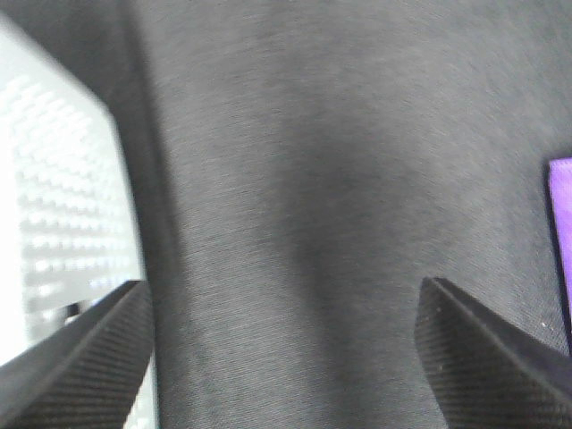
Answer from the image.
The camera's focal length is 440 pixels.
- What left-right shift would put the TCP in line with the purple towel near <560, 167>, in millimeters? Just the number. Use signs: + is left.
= -186
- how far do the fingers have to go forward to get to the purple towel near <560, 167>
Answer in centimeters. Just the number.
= 17.8
